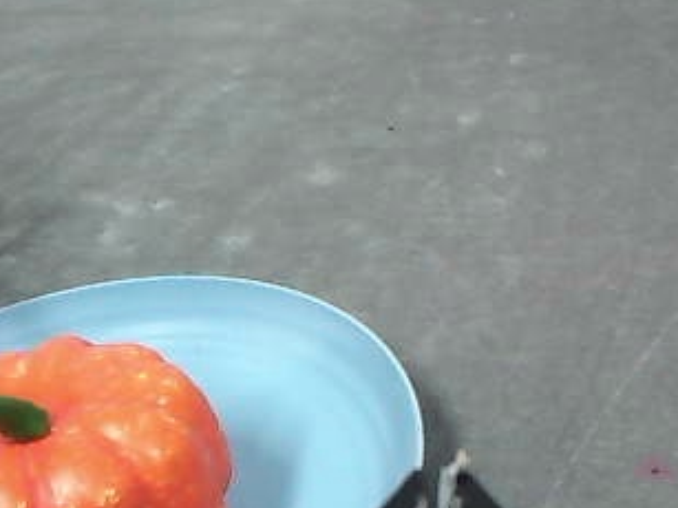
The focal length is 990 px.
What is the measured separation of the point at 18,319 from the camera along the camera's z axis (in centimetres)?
36.5

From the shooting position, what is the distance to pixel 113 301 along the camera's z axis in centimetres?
37.0

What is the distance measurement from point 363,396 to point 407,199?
0.149 metres

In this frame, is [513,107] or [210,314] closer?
[210,314]

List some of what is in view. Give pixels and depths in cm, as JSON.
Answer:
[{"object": "blue plate", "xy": [314, 385], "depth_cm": 33.3}]

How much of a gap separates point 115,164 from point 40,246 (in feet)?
0.259

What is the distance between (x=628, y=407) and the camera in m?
0.309

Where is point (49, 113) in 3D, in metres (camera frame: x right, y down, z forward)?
(-0.162, -0.079, 0.589)

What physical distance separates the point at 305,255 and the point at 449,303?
0.074 m

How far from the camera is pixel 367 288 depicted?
39.2 cm

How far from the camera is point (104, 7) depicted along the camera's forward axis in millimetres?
754

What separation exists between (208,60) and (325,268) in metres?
0.268

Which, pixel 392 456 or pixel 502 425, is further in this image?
pixel 502 425

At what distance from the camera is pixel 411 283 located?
1.274 ft

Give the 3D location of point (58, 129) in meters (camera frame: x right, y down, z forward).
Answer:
(-0.152, -0.068, 0.568)

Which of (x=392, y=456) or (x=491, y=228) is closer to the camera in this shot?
(x=392, y=456)

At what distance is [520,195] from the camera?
1.431ft

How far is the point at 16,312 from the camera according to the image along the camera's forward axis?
36.6 cm
